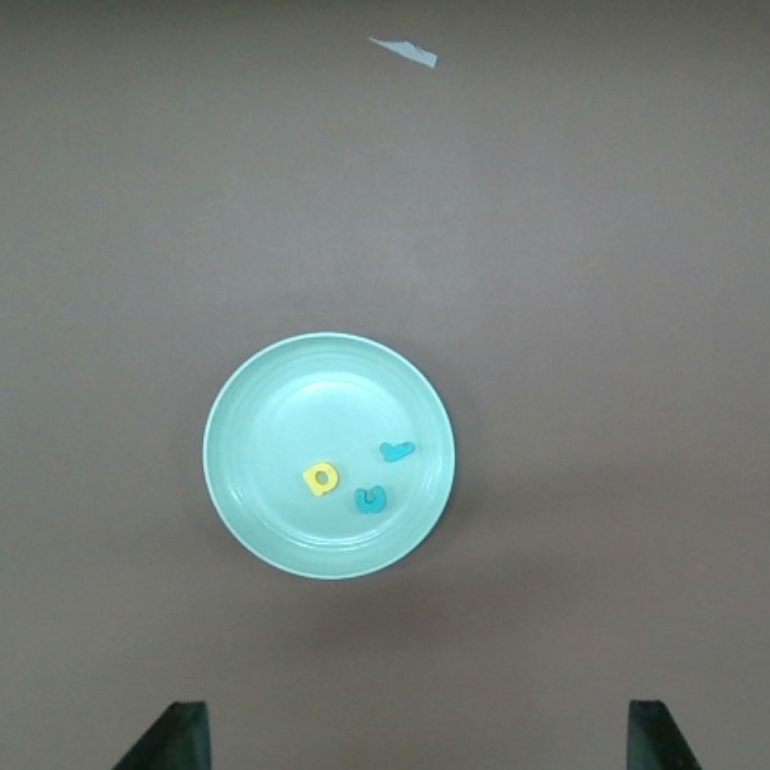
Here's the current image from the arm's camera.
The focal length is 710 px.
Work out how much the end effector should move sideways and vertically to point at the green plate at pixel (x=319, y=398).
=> Left by 109 mm / up by 66 mm.
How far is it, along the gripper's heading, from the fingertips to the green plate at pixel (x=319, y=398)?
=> 421 mm.
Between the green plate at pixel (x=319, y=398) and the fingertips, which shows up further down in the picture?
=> The fingertips.
